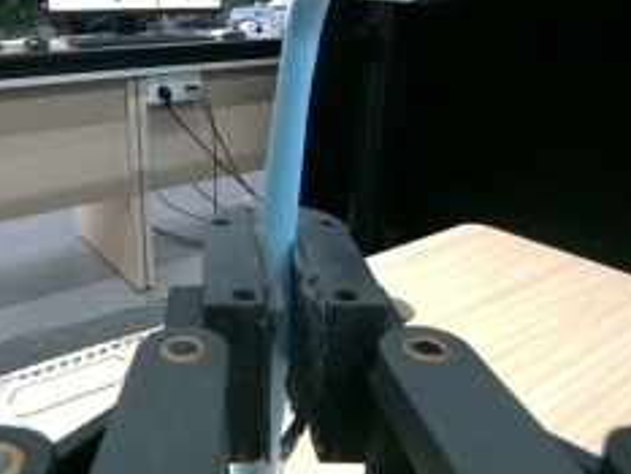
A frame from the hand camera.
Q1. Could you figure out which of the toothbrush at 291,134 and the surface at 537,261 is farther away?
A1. surface at 537,261

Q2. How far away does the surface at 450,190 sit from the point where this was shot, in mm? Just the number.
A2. 1478

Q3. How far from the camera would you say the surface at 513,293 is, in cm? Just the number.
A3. 58.0

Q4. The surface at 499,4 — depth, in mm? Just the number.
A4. 1269

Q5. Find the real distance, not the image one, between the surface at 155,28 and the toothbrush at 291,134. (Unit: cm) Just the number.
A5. 201.5

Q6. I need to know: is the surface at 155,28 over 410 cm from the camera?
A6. no

